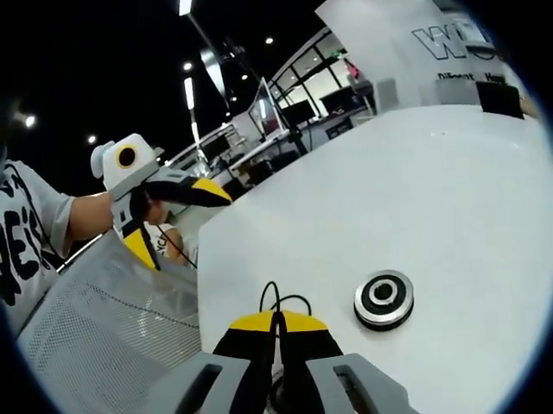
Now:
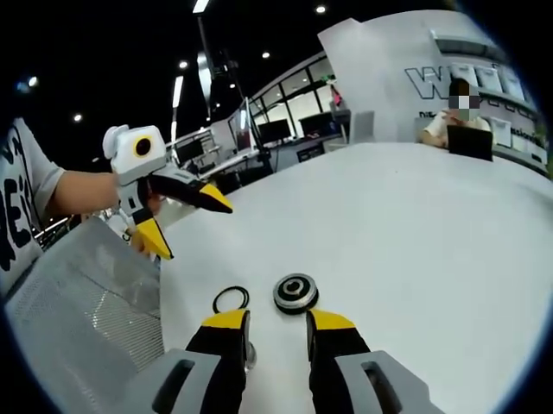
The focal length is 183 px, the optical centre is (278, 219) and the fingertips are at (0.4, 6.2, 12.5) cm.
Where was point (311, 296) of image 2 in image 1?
[408, 306]
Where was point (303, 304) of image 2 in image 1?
[397, 317]
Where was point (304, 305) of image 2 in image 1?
[398, 317]
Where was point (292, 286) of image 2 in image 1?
[382, 292]
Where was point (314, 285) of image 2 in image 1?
[410, 286]
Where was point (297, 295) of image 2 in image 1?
[390, 305]
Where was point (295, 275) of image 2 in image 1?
[382, 273]
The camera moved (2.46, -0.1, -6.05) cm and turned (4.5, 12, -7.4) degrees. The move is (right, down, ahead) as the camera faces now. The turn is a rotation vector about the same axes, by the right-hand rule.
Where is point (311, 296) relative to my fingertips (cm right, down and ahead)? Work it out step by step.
Same point in image 1: (408, 306)
Lens distortion: too large to triangulate
Depth ≈ 15.2 cm
Right of the camera ≈ 3.0 cm
Down from the camera ≈ 6.9 cm
Offset = (right, down, depth) − fingertips = (3.0, 6.9, 15.2) − (0.4, 6.2, 12.5) = (2.6, 0.7, 2.7) cm
Between the fingers? no
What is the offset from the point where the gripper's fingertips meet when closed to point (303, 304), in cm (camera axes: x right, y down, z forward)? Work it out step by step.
Same point in image 1: (397, 317)
Lens distortion: too large to triangulate
Depth ≈ 14.9 cm
Right of the camera ≈ 2.2 cm
Down from the camera ≈ 7.6 cm
Offset = (right, down, depth) − fingertips = (2.2, 7.6, 14.9) − (0.4, 6.2, 12.5) = (1.8, 1.4, 2.4) cm
Between the fingers? no
